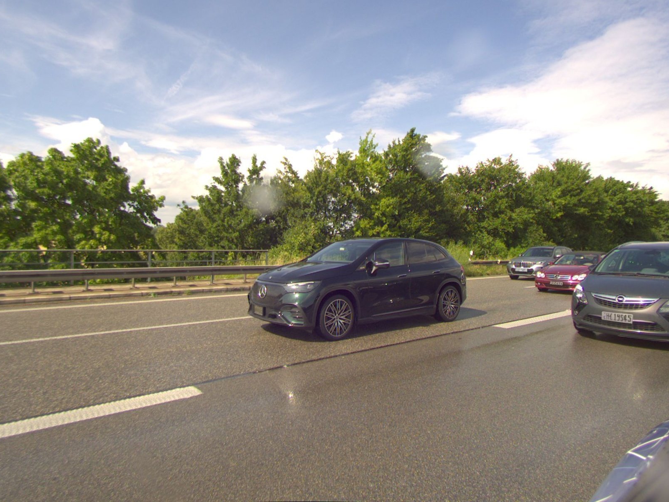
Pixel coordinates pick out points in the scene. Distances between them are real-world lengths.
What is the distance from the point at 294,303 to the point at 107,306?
5.93 m

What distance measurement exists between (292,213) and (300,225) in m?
2.49

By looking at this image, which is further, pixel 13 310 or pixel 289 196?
pixel 289 196

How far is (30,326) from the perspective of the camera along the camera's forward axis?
23.2 feet

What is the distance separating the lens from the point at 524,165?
126 feet

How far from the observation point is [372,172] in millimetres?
24759

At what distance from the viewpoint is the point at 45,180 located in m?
16.1

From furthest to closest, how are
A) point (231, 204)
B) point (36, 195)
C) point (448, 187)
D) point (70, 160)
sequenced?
point (448, 187)
point (231, 204)
point (70, 160)
point (36, 195)

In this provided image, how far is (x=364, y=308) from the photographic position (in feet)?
23.1

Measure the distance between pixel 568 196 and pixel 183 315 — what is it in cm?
4054

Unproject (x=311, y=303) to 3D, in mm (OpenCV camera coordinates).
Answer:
(-355, 780, 6386)

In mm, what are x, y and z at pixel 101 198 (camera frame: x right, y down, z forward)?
(-10082, -2187, 17334)

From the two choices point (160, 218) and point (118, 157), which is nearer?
point (118, 157)

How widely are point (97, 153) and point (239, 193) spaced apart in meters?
7.39

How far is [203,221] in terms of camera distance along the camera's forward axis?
24.9 metres

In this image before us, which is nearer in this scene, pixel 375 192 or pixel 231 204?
pixel 231 204

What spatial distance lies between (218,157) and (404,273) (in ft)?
61.3

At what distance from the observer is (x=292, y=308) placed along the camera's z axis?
6501 mm

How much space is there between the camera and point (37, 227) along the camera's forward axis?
52.1 ft

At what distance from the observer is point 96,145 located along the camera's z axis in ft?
62.6

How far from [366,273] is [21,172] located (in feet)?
55.9

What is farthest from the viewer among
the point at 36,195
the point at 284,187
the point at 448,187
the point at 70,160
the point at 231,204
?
the point at 448,187

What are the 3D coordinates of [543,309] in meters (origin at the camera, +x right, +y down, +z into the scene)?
(4.93, 1.33, 10.20)
